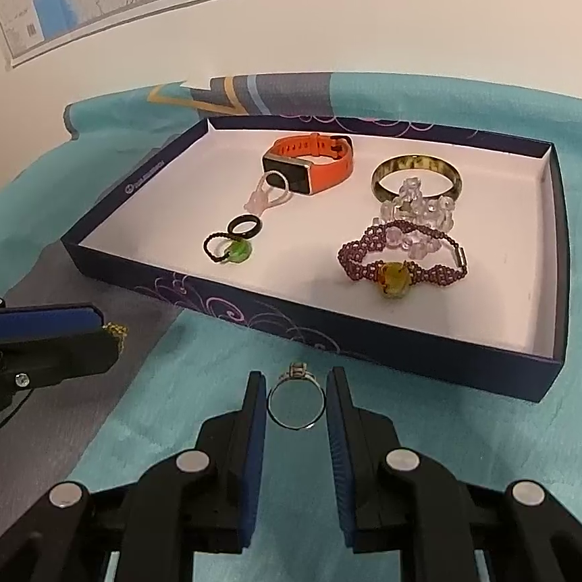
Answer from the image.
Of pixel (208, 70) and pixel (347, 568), pixel (208, 70) is higher.
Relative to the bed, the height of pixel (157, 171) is 18 mm.
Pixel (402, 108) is 15 mm above the bed.
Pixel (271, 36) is 81 mm above the bed.
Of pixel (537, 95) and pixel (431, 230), pixel (431, 230) is lower.
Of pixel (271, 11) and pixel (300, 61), pixel (300, 61) is lower.
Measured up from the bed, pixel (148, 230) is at 0 mm.
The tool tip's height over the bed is 43 mm.
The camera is 159 mm above the bed.
